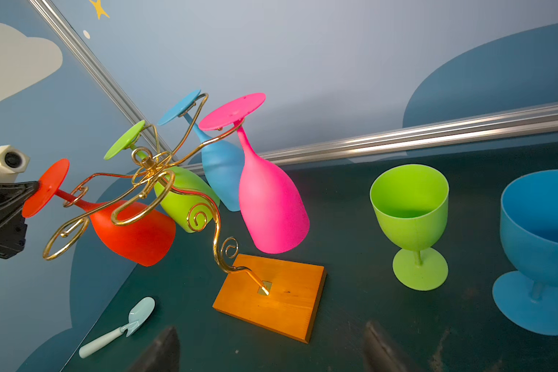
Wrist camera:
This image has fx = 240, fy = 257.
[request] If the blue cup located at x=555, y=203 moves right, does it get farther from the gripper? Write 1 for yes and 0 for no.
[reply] 1
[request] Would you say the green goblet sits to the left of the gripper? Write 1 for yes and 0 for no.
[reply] 0
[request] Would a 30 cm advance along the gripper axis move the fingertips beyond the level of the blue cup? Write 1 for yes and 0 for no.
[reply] 1
